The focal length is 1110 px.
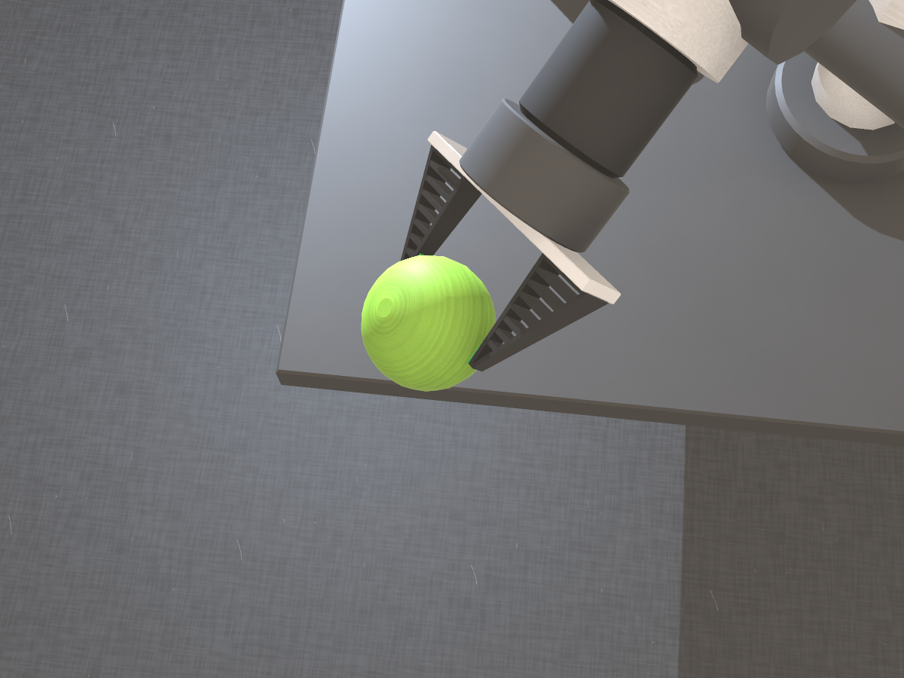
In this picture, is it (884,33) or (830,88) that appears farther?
(830,88)

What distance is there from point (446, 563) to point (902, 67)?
1.133m

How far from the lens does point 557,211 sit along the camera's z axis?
46.7 centimetres

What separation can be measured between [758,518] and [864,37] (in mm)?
1098

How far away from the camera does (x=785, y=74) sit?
85.0 centimetres

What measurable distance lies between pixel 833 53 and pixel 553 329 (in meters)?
0.415

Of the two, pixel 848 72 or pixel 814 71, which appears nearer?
pixel 848 72

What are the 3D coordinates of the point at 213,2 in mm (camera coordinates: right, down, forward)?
(-453, -639, 2102)

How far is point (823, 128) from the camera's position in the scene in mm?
831

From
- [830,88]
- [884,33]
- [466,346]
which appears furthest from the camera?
[830,88]

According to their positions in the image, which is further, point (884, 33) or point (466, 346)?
point (884, 33)

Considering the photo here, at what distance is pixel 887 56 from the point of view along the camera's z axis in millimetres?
742

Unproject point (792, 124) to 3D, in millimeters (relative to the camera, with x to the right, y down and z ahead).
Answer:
(257, -162, 837)

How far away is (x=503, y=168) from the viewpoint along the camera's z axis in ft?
1.531

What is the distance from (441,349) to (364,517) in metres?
1.271

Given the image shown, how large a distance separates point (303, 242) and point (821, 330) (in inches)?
15.31

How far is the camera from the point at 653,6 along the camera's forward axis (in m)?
0.438

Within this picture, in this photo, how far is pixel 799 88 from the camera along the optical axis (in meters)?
0.845

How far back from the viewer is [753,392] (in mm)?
789

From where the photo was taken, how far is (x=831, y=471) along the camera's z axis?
1741 millimetres

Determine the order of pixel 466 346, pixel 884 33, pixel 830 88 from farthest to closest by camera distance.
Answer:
1. pixel 830 88
2. pixel 884 33
3. pixel 466 346

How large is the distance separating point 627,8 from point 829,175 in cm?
46.3

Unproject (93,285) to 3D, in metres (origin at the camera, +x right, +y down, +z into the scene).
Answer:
(-0.610, -0.090, 1.879)
